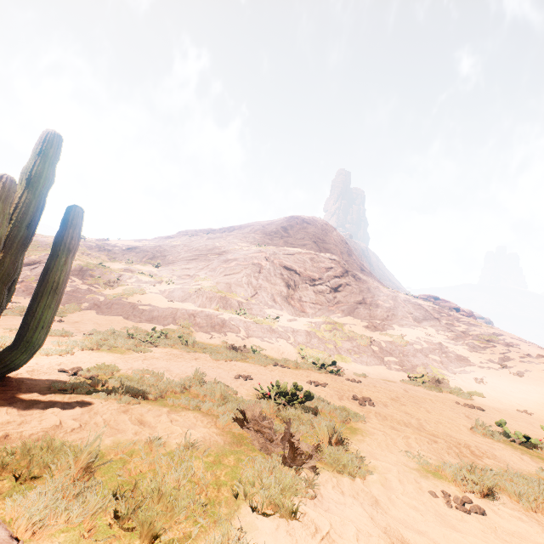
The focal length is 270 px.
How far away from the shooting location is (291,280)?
1029 inches

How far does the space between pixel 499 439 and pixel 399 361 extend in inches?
403

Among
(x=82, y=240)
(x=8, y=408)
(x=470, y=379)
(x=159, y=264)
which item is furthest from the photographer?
(x=82, y=240)

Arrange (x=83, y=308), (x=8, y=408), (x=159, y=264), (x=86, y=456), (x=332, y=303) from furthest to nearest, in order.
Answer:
(x=159, y=264) > (x=332, y=303) > (x=83, y=308) > (x=8, y=408) > (x=86, y=456)

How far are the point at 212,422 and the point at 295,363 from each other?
8199 millimetres

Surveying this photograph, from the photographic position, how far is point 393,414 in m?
6.96

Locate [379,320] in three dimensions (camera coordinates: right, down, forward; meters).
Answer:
(8.75, 3.98, 22.12)

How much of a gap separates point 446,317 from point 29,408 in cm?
2753

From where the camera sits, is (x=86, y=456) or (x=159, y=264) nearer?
(x=86, y=456)

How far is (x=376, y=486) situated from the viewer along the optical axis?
128 inches

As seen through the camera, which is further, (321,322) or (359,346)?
(321,322)

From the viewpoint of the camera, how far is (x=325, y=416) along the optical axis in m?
5.79

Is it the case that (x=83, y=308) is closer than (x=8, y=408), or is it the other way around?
(x=8, y=408)

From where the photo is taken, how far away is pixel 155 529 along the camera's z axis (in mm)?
1906

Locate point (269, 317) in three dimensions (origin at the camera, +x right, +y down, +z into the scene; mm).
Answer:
(-215, 3284, 19641)

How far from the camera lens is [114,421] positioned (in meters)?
3.48

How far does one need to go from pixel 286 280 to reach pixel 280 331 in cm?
949

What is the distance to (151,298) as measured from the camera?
18.8 m

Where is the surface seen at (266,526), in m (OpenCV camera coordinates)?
(-0.04, 2.02, 2.16)

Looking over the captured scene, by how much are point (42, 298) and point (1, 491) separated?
3026 millimetres

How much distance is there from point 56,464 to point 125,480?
22.7 inches

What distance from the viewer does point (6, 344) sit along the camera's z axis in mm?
6570

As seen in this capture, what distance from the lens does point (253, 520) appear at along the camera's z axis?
2.22 meters
